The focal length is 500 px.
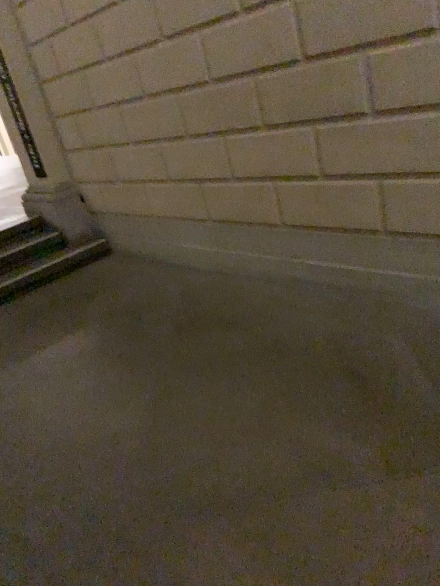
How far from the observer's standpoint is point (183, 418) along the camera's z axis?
208 cm

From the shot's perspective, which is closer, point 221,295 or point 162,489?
point 162,489

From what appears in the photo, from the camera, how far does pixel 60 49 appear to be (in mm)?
3678

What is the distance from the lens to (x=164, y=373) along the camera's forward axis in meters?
2.44

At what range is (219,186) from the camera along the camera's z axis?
3142 millimetres

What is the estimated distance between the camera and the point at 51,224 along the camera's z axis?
4.54 meters

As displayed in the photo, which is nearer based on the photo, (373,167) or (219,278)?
(373,167)

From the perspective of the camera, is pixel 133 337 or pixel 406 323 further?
pixel 133 337

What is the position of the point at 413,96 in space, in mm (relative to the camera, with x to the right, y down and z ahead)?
(788, -801, 2032)

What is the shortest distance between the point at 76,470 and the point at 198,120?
81.2 inches

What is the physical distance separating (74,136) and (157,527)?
11.0ft

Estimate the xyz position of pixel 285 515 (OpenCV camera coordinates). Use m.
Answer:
(0.20, 0.67, 1.53)

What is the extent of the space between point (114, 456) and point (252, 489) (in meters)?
0.60

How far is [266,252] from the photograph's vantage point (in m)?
3.10

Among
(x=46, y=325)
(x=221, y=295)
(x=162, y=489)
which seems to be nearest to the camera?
(x=162, y=489)

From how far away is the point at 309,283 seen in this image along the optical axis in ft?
9.65

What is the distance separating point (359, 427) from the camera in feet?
5.92

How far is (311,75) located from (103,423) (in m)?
1.83

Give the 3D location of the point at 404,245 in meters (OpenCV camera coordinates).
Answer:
(0.88, -0.23, 2.39)

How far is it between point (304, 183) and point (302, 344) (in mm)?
867

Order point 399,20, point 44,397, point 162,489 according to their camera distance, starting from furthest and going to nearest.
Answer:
1. point 44,397
2. point 399,20
3. point 162,489

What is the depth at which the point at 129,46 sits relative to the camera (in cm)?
313

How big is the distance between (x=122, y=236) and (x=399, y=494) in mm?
3275
